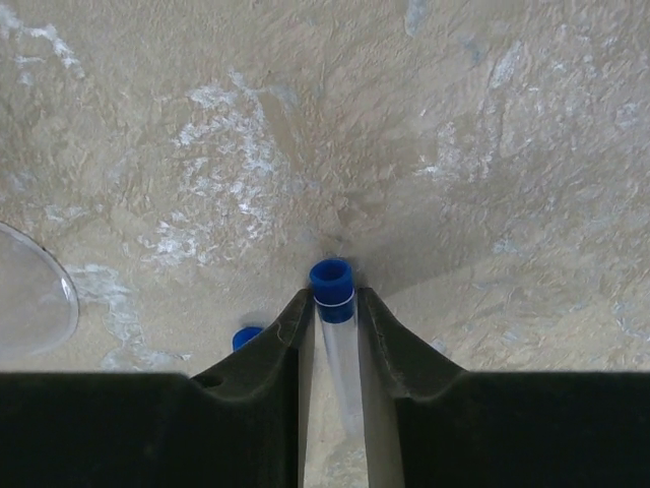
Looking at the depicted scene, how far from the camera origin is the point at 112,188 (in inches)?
5.18

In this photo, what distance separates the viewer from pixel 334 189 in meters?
0.13

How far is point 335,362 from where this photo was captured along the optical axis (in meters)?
0.17

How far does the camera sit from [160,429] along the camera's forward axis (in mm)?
32

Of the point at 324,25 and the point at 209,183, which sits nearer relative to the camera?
the point at 324,25

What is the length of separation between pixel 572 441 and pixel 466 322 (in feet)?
0.43

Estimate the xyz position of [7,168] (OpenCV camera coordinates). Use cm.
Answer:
(-9.1, -2.2, 12.9)

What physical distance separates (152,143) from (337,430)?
141 mm

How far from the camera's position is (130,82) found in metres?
0.12

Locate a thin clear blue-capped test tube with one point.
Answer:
(332, 282)

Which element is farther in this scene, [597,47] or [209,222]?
[209,222]

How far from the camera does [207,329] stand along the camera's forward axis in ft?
0.53

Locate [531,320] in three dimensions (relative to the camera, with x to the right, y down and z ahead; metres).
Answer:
(0.075, 0.028, 0.156)

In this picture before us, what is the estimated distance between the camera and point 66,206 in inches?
5.32

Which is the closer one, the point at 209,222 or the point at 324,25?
the point at 324,25

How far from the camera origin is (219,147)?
0.12 m

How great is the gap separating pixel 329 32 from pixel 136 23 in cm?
4.6

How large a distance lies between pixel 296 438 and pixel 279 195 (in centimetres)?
7.0
